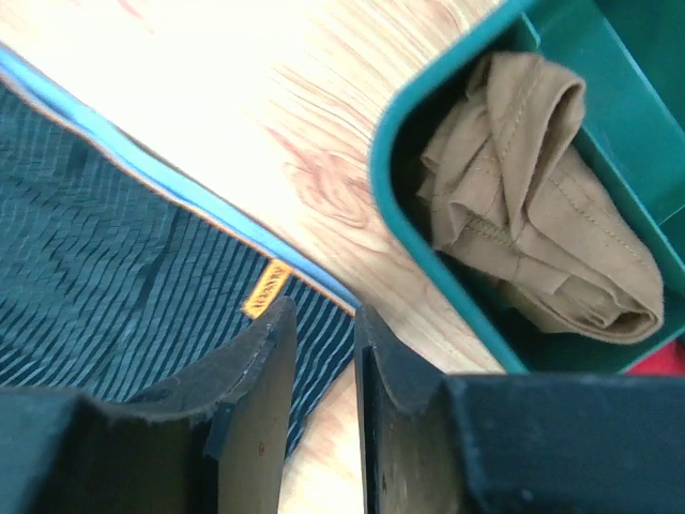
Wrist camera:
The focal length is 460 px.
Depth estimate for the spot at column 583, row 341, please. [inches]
6.9 inches
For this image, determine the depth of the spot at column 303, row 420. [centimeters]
23.3 centimeters
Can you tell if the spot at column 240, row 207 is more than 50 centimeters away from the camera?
no
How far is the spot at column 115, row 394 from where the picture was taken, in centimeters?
22.9 centimeters
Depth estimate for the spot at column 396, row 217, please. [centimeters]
12.8 centimeters
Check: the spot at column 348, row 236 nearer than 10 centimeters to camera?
no
